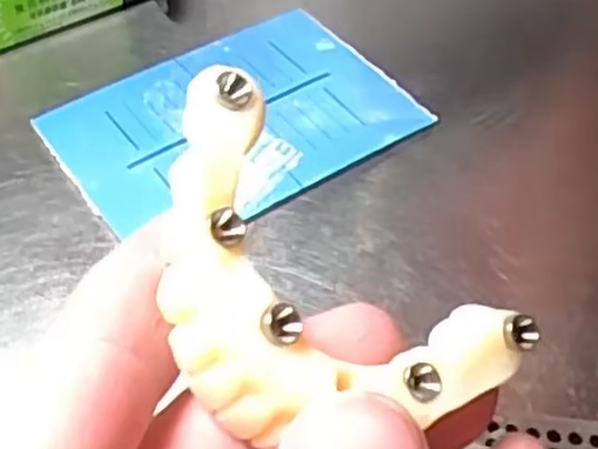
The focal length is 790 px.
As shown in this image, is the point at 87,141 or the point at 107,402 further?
the point at 87,141

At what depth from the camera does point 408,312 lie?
0.541 ft

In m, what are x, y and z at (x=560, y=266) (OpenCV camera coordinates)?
(0.057, 0.009, 0.173)

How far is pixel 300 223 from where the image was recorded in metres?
0.18

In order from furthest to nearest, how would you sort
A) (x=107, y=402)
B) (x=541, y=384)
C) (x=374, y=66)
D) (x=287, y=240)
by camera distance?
(x=374, y=66)
(x=287, y=240)
(x=541, y=384)
(x=107, y=402)

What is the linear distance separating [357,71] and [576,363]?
0.10 metres

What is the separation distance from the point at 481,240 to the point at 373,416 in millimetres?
98

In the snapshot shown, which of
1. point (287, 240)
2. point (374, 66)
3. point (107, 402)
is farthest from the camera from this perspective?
point (374, 66)

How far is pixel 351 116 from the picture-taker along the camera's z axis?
0.646 ft

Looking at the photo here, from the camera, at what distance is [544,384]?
154mm

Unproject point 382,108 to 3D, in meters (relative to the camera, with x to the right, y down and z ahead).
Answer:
(0.021, -0.030, 0.200)

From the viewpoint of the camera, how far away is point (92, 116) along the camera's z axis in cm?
19.5

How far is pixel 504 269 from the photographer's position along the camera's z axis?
0.17 metres

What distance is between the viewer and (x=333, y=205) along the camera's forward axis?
182 millimetres

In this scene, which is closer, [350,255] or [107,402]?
[107,402]

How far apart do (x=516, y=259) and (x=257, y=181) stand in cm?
6.0

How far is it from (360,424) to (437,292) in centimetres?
8.5

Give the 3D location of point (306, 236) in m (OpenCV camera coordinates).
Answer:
(0.002, 0.003, 0.176)

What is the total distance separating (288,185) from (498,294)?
0.173 feet

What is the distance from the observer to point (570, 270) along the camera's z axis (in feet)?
0.56

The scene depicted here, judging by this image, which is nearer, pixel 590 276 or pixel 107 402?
pixel 107 402

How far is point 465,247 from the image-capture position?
0.18 meters
